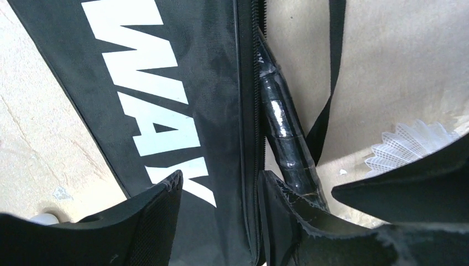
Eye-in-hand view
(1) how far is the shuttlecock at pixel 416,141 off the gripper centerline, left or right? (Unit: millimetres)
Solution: Right by 145 millimetres.
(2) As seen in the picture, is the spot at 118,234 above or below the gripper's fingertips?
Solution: Below.
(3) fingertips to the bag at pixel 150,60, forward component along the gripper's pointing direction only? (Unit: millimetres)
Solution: 58 millimetres.
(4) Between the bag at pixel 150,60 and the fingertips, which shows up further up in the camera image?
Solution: The bag at pixel 150,60.
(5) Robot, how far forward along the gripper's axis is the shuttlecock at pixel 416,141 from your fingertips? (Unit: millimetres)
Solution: 37 millimetres.
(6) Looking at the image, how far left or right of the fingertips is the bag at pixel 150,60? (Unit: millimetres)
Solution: Left by 49 millimetres.
